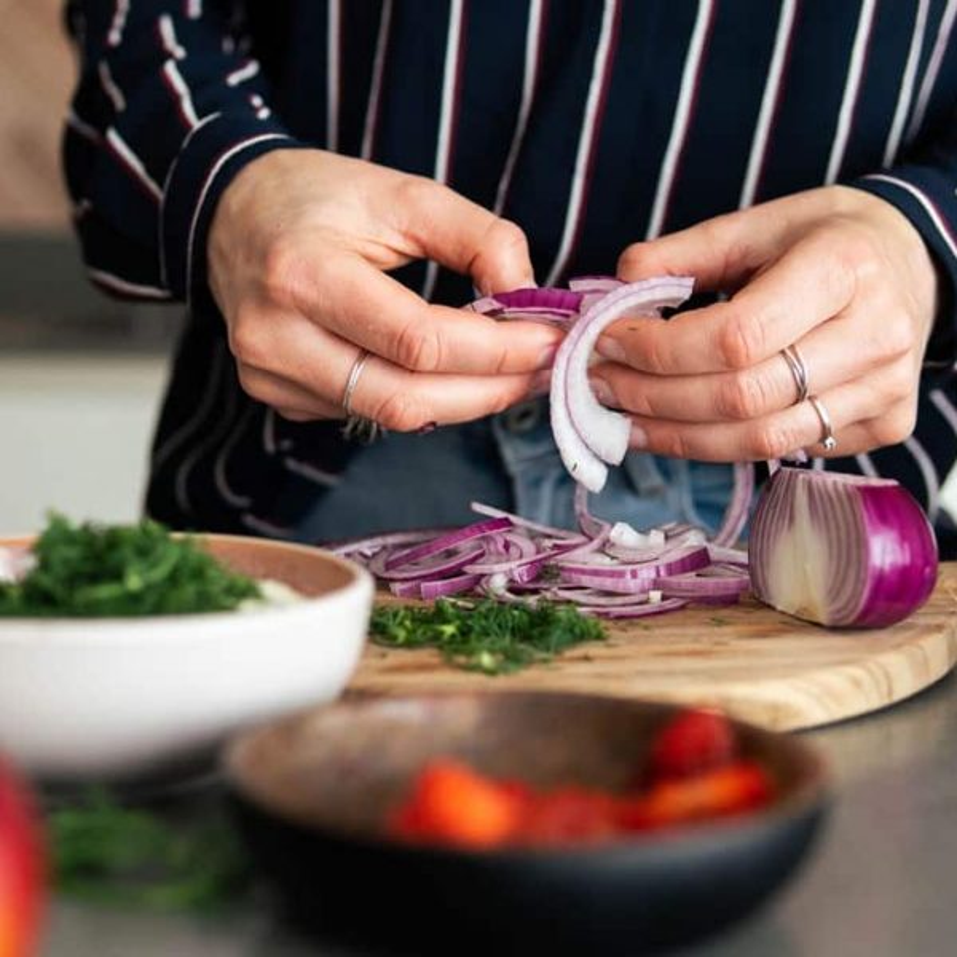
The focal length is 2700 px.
Q1. checking depth order, the sliced red onion at (579, 388) or the red vegetable piece at (699, 798) nearer the camera?
A1. the red vegetable piece

Q2. checking depth order, pixel (653, 56) or pixel (718, 659) nearer the camera?
A2. pixel (718, 659)

Q3. Tell me how far it is between the sliced red onion at (579, 388) and the red vegetable piece at (699, 798).
A3. 346 mm

Q4. Give me the depth of pixel (522, 386).
A4. 1071 mm

Q5. Report the depth value at the halved red onion at (841, 549).
A5. 1026 mm

Q6. Distance of pixel (653, 56) relative to the halved red onion at (841, 549)?
A6. 255 mm

Q7. Is it more than 580 mm from the camera to pixel (192, 225)? Yes or no?
A7. yes

Q8. Determine the distance from pixel (718, 659) to pixel (522, 386).
A8. 158 mm

